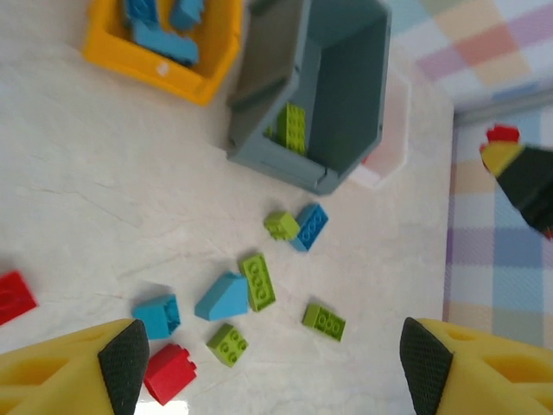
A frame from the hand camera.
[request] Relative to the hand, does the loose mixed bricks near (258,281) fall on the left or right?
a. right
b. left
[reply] b.
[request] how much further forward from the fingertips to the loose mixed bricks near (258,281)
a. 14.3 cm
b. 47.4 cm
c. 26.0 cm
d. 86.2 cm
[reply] c.
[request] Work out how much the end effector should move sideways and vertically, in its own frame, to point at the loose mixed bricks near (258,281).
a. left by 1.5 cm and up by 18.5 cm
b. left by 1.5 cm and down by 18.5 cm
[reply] b.
